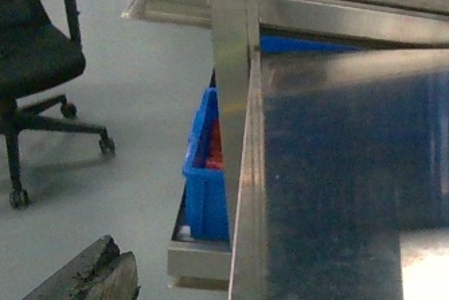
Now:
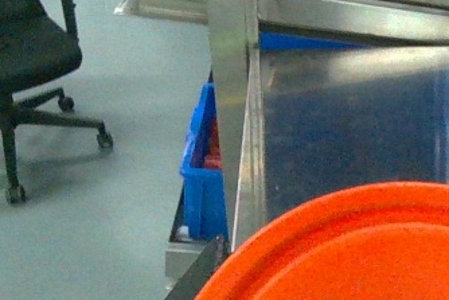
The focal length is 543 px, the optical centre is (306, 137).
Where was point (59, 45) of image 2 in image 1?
[63, 51]
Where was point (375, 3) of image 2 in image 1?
[372, 8]
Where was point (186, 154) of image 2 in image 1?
[188, 154]
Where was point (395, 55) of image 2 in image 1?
[391, 57]
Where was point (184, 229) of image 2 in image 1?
[186, 229]
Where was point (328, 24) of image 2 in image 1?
[327, 28]
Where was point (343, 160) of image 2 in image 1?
[340, 154]
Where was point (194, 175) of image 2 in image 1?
[196, 175]
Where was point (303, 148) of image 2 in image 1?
[302, 143]
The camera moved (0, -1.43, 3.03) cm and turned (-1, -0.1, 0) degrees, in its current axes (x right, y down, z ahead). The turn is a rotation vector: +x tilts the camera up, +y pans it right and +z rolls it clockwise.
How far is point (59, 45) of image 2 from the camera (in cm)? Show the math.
In image 1: (63, 51)
Lens distortion: small
Corrected for the turn = (63, 51) rotated by (1, 0.1, 0) degrees = (63, 41)
Disparity in x = 63 - 59 = 4 px, too small to triangulate
Depth ≈ 169.0 cm
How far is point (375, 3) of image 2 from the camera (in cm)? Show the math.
In image 1: (372, 8)
Lens distortion: small
Corrected for the turn = (372, 8) rotated by (1, 0.1, 0) degrees = (373, -2)
Disparity in y = -2 - 3 = -5 px, too small to triangulate
Depth ≈ 73.8 cm
